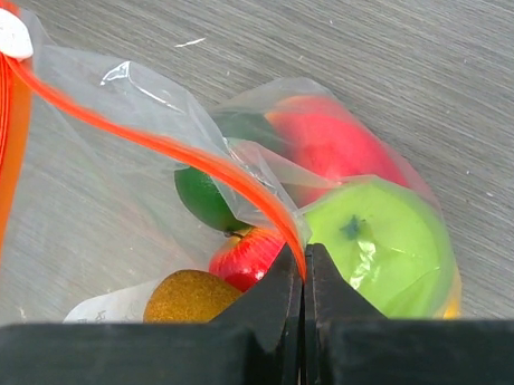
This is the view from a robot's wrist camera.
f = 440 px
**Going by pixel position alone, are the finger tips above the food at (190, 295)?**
yep

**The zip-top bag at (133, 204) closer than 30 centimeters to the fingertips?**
yep

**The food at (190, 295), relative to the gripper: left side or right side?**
left

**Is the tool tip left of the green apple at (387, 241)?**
yep

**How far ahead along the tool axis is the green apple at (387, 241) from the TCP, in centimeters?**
4.0 centimeters

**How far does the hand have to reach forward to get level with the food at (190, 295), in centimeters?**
1.1 centimeters

